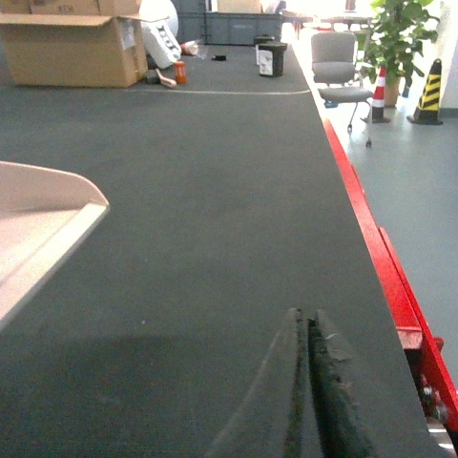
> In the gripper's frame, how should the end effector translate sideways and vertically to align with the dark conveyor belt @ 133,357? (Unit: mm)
150 mm to the left, 232 mm down
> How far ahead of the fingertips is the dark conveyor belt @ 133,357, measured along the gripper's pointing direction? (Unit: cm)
19.7 cm
